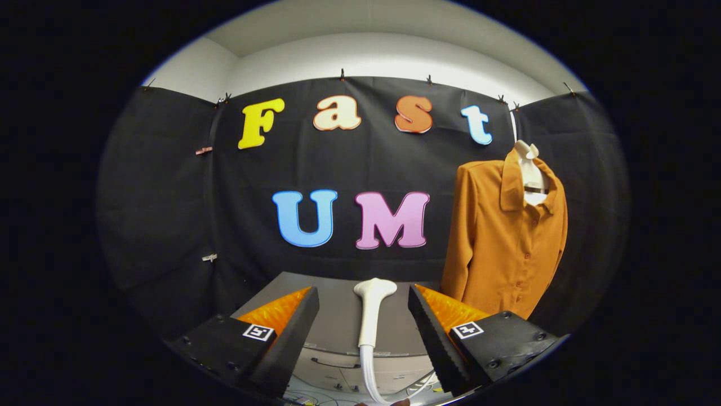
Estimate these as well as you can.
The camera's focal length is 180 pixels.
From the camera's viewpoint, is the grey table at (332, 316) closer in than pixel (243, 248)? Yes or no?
yes
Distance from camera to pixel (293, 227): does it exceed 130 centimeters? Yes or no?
no
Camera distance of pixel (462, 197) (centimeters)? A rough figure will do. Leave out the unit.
38
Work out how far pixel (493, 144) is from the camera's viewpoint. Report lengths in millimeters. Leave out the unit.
879
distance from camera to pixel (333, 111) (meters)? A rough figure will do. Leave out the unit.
0.82
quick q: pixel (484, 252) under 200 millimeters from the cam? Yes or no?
no
